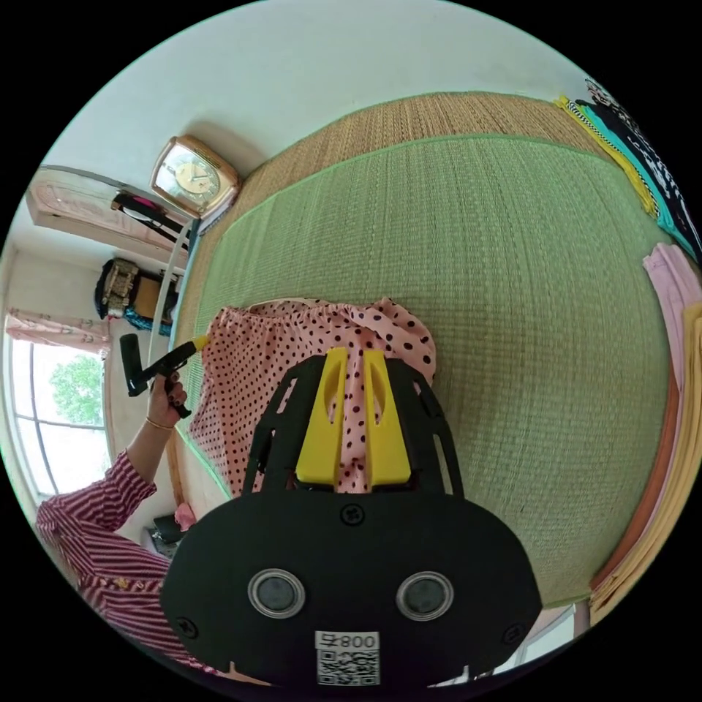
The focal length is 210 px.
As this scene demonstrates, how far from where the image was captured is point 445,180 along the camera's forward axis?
228mm

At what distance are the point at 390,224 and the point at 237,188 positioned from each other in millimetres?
726

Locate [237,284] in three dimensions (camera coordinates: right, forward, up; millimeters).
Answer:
(-303, 463, 183)

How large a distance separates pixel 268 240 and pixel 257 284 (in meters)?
0.112

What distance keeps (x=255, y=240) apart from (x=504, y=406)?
0.603 metres

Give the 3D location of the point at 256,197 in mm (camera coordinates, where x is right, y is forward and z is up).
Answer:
(-311, 492, 499)

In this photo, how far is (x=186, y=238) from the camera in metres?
0.762

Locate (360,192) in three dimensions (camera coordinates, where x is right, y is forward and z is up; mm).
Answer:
(8, 301, 290)

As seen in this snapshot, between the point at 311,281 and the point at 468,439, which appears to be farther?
the point at 311,281

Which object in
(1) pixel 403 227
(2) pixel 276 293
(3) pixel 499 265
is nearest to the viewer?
(3) pixel 499 265

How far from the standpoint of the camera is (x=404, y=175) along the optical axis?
261 millimetres

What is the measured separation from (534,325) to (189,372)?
0.885 meters

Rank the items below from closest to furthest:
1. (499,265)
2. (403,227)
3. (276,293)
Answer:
(499,265), (403,227), (276,293)

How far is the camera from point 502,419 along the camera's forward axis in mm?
181

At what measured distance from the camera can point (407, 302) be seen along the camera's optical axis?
249 millimetres

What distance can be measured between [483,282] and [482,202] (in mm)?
125

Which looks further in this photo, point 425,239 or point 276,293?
point 276,293

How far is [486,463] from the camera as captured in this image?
0.594 ft

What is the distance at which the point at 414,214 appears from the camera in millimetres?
252

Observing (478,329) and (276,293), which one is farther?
(276,293)

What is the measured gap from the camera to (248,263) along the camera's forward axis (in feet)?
1.466

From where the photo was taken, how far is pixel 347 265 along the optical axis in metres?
0.299

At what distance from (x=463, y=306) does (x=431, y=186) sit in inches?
7.98
